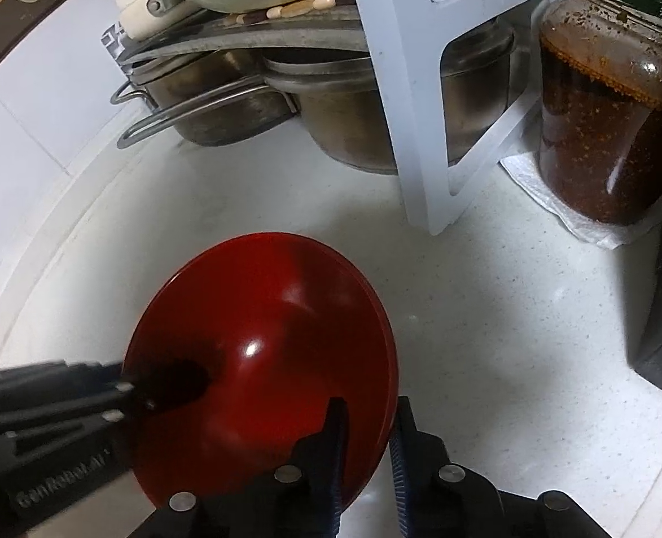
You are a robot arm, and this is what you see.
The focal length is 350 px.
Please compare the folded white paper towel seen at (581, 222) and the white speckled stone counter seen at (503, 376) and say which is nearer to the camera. white speckled stone counter
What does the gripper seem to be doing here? Gripping a red bowl
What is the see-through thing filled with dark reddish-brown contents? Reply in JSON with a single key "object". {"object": "glass jar"}
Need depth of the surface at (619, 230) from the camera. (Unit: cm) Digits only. 15
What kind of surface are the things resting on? A white speckled countertop
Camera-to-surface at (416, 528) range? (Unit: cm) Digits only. 6
